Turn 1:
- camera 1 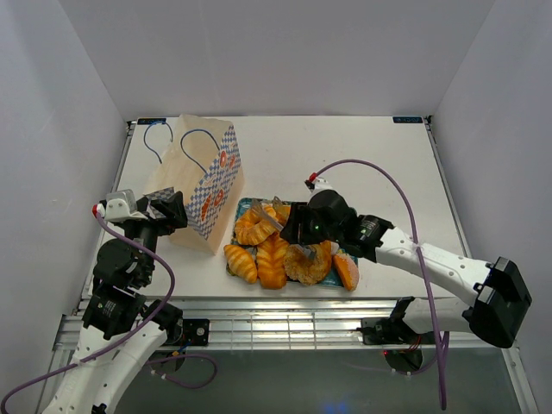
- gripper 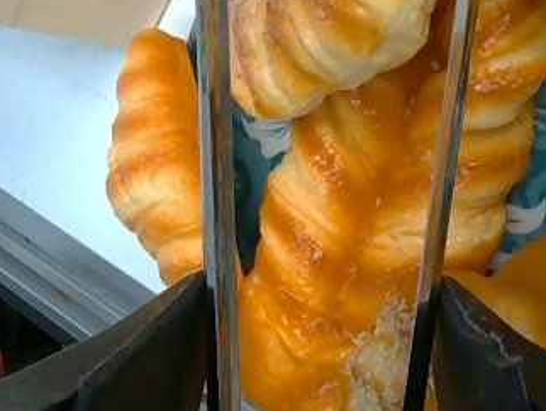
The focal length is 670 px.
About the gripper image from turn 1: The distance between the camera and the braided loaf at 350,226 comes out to 262 mm.
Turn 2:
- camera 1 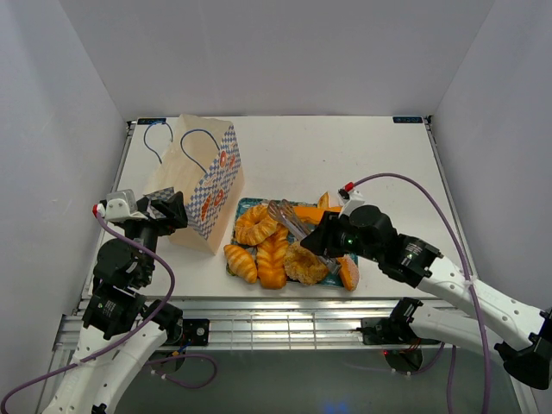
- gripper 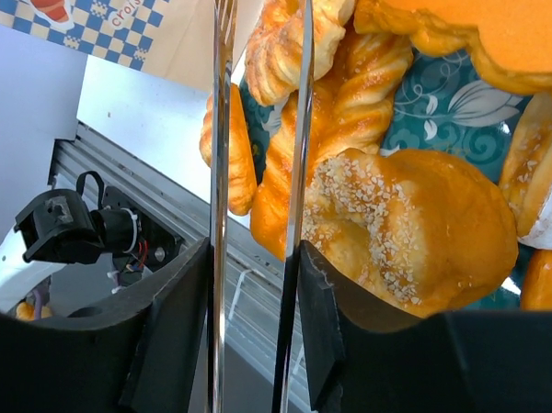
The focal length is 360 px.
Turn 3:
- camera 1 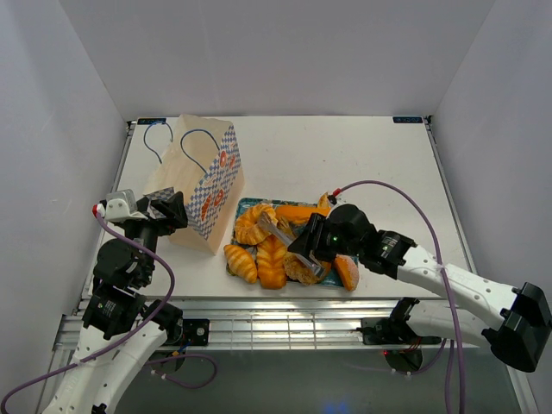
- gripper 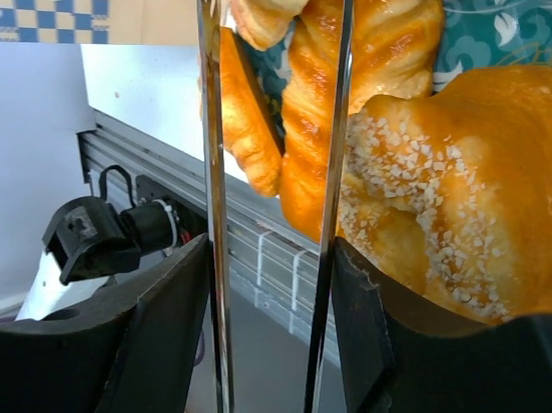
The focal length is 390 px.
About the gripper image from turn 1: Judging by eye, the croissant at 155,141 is 280 mm from the camera.
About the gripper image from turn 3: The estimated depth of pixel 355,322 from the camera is 95 mm.
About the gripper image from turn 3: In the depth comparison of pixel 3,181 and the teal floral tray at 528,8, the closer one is the teal floral tray at 528,8.
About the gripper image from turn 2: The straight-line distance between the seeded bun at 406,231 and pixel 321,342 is 115 mm.
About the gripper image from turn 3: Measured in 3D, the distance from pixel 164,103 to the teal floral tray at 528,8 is 385 mm.
